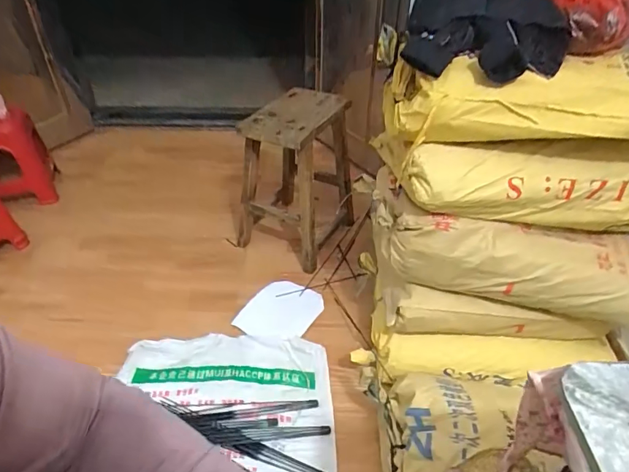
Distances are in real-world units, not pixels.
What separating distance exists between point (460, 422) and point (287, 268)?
96.6cm

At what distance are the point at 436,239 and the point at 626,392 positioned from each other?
27.22 inches

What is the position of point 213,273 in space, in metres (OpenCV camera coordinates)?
(-0.401, 0.151, 1.760)

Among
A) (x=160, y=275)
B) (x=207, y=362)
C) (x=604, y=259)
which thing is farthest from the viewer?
(x=160, y=275)

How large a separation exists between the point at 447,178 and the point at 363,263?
60.6 centimetres

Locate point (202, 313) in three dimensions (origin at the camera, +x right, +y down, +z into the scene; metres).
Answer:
(-0.387, 0.268, 1.523)

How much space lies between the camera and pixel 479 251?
105.0cm

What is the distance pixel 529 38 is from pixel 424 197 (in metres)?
0.380

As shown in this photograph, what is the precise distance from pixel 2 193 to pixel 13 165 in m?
0.210

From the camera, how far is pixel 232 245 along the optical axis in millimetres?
1867

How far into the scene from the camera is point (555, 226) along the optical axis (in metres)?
1.061

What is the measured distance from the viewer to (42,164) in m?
2.439

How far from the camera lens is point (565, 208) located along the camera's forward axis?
1.028 meters

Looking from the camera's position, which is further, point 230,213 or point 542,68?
point 230,213

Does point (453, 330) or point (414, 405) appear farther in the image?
point (453, 330)

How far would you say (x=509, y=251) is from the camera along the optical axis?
104.4cm

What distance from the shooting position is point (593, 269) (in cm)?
105.7

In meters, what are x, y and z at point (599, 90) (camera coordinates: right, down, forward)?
(0.562, -0.284, 0.922)

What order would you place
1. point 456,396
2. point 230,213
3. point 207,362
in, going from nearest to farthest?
point 456,396 < point 207,362 < point 230,213

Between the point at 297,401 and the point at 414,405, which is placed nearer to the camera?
the point at 414,405

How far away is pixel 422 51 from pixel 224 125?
6.754 ft

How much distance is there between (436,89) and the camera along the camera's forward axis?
908 mm

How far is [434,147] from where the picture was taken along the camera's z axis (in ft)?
3.243
